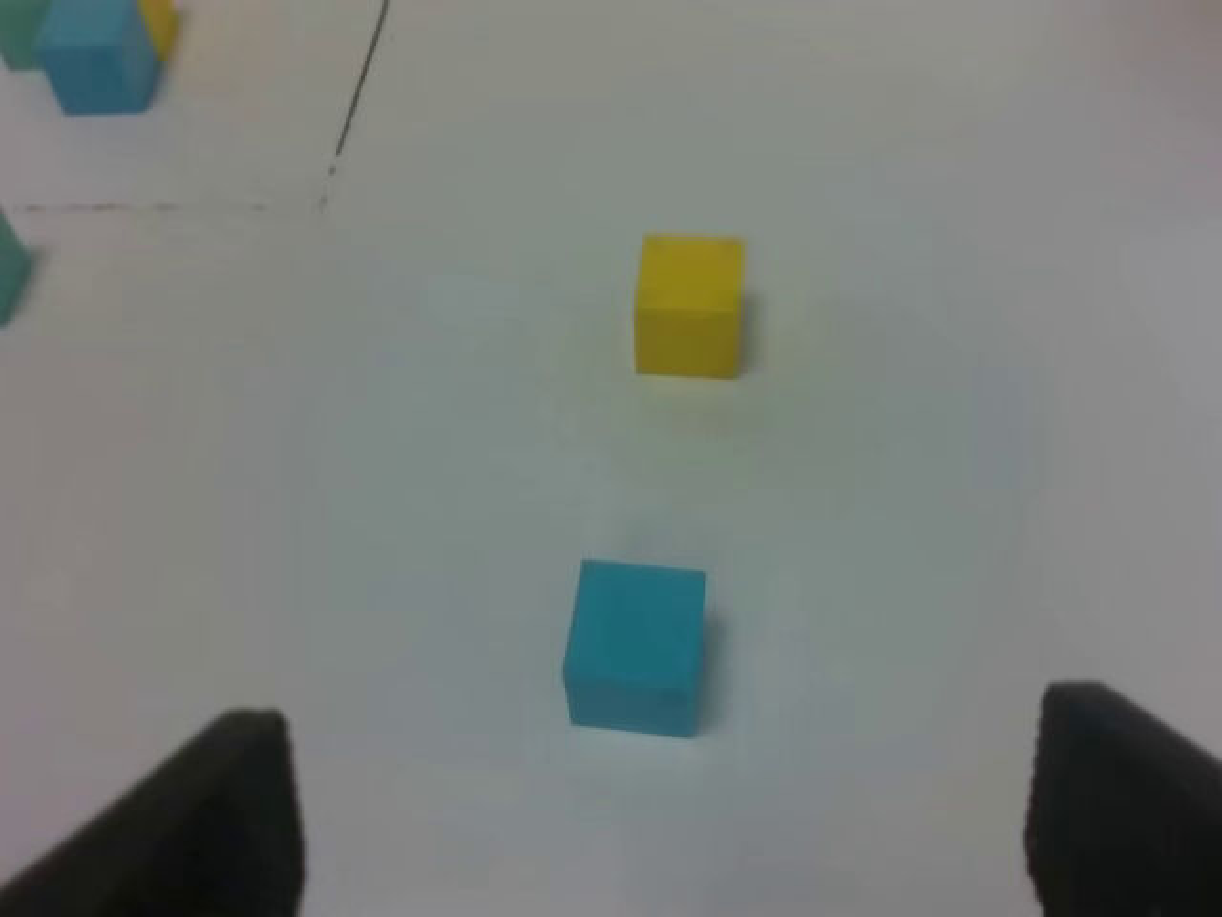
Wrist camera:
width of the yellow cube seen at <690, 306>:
40 mm
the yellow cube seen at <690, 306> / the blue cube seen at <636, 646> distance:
145 mm
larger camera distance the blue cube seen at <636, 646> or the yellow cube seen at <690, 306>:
the yellow cube
